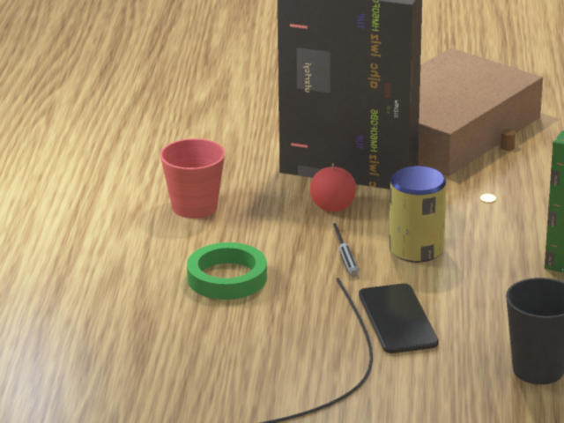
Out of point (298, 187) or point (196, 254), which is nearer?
point (196, 254)

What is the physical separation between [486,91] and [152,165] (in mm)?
506

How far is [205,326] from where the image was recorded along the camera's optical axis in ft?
7.695

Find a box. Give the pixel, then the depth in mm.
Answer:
(471, 107), 2715 mm

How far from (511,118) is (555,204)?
38.8 cm

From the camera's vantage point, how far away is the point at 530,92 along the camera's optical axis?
9.140 feet

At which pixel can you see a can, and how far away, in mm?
(417, 213), 2432 mm

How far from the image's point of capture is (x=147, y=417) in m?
2.179

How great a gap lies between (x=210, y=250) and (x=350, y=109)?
30.9 cm

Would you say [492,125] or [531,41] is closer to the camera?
[492,125]

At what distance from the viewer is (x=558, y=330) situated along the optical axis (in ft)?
7.145

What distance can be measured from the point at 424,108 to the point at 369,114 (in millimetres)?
144

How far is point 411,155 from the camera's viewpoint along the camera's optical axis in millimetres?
2629

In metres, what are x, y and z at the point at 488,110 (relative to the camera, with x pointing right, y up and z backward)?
(0.301, 0.147, -2.708)

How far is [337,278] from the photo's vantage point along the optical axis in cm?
243.3

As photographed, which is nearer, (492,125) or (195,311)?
(195,311)

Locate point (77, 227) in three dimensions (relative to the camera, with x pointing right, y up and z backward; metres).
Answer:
(-0.282, -0.023, -2.564)

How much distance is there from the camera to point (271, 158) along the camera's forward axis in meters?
2.735

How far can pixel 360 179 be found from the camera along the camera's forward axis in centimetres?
265.5
